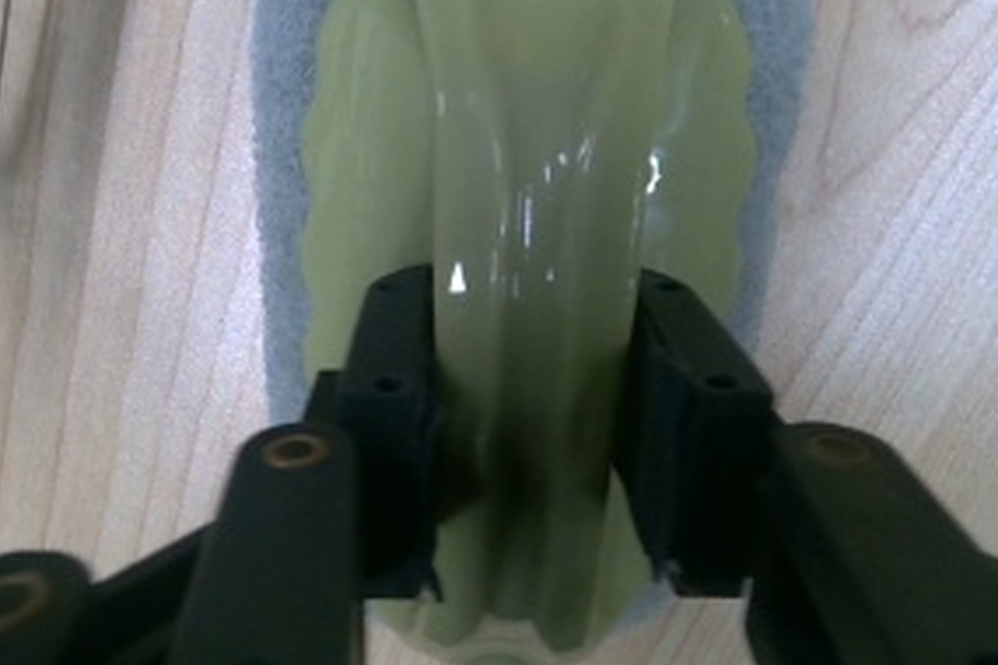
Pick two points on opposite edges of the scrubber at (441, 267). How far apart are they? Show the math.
Real size ≈ 8.7 cm
Edge pixels: (264, 267), (761, 267)
Apparent size = 761 - 264 = 497 px
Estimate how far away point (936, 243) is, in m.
0.130
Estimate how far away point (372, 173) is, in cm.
9.4
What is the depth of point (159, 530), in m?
0.159
